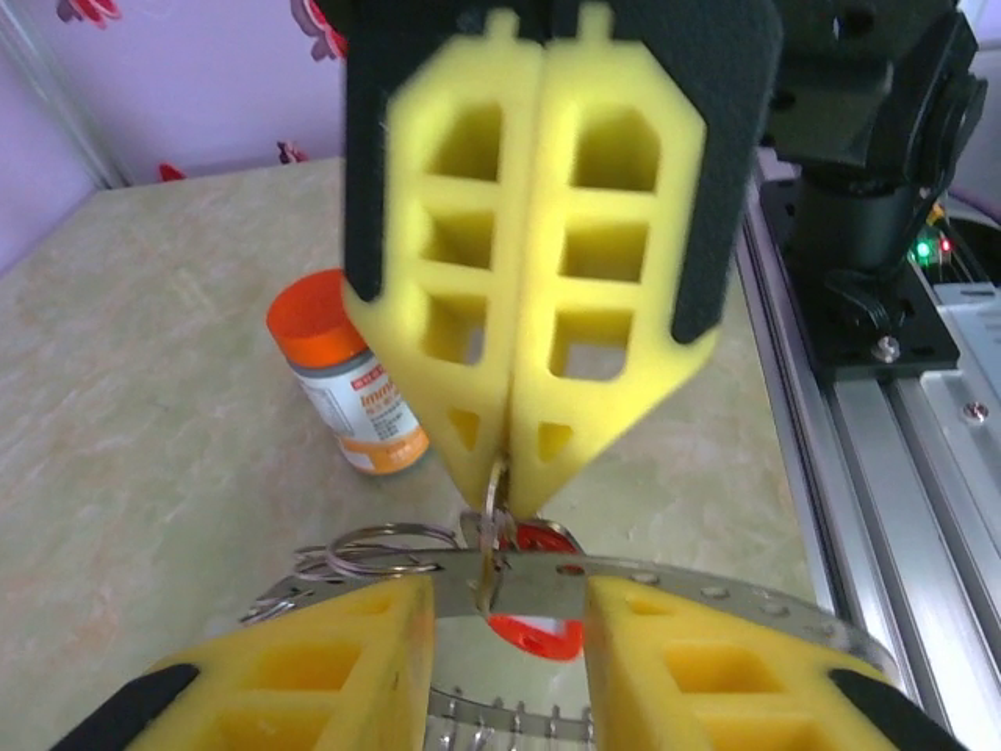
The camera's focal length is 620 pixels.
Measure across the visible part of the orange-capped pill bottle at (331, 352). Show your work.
True span ~ 11.2 cm
Opposite edges: (295, 281), (393, 471)
Span in pixels = sqrt((393 - 295)**2 + (471 - 281)**2) = 214 px
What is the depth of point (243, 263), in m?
0.549
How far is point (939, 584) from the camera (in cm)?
25.0
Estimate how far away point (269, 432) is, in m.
0.388
